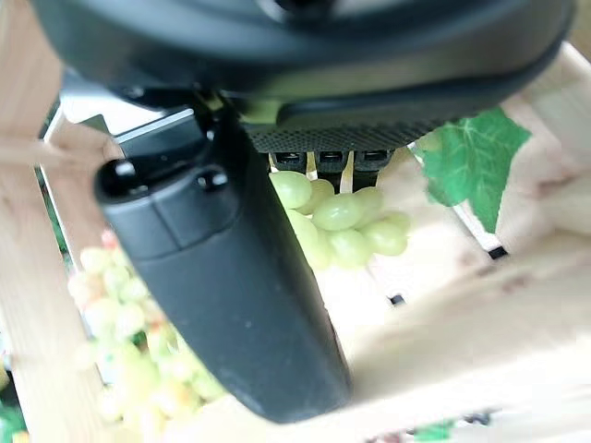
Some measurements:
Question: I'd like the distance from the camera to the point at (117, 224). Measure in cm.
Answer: Approximately 5.3 centimetres.

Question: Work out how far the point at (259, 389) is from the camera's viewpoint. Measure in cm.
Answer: That's 9.2 centimetres.

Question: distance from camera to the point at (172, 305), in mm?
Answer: 65 millimetres or so.

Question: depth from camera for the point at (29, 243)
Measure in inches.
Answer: Somewhere near 13.0 inches.

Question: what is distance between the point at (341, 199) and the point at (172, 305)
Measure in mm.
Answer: Somewhere around 95 millimetres.

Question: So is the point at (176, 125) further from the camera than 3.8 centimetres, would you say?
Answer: Yes.

